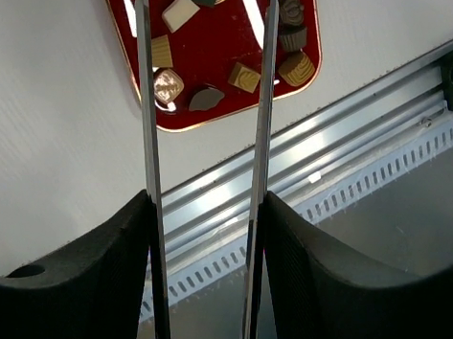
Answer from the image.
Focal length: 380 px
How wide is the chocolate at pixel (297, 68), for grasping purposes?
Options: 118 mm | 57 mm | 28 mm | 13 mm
28 mm
